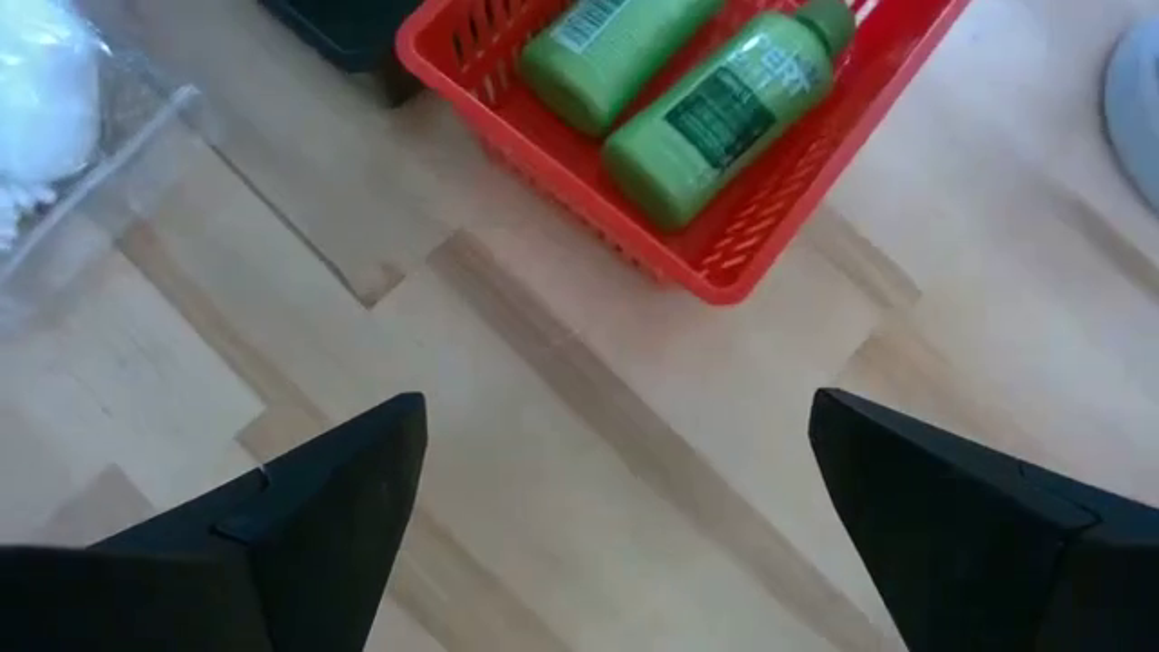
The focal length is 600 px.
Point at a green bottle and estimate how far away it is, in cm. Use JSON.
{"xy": [685, 145], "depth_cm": 18.4}
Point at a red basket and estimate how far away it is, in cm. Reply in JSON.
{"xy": [464, 37], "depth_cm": 17.0}
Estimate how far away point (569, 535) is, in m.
0.19
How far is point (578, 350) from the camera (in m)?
0.20
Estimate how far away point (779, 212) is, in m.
0.16
